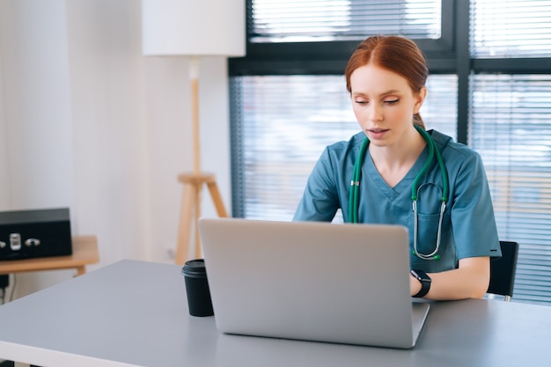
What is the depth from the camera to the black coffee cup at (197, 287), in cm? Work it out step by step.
Edge pixels: (191, 259), (202, 316)
True size across the view ≈ 11.6 cm
Apparent size = sqrt((202 - 191)^2 + (316 - 259)^2) = 58 px
Focal length ≈ 730 px
Depth = focal length * true size / apparent size = 730 * 11.6 / 58 = 146.0 cm
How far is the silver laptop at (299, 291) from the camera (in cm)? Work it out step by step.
Edge pixels: (210, 293), (429, 304)
True size across the view ≈ 37.5 cm
Apparent size = sqrt((429 - 210)^2 + (304 - 293)^2) = 219 px
Depth = focal length * true size / apparent size = 730 * 37.5 / 219 = 125.0 cm
